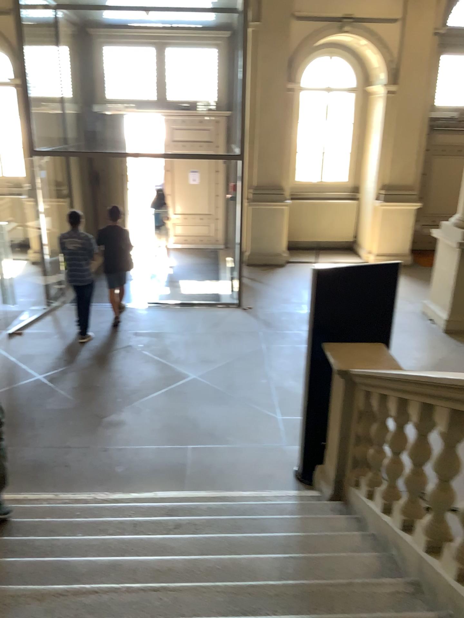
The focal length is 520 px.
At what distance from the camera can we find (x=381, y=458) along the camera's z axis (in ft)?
10.4

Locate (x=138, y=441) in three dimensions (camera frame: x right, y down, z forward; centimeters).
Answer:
(-87, 130, 479)

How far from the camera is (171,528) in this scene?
3.11 m

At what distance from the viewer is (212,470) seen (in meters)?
4.33

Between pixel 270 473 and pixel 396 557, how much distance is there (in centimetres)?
174

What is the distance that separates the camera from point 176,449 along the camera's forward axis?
4.66 metres

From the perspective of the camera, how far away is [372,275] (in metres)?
3.87

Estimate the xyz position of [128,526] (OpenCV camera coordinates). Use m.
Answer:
(-0.63, 1.37, 3.15)

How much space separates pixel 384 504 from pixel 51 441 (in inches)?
123

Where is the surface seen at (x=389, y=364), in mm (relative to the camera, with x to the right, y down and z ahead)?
(1048, 414, 3426)

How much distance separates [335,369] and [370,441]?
0.52 meters

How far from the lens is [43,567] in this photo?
257 cm

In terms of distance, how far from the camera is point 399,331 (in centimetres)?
412

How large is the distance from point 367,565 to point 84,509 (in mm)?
1857

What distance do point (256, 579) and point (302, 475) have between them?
6.40 ft

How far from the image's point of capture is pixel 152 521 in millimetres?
3254

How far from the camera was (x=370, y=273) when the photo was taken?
3.88m
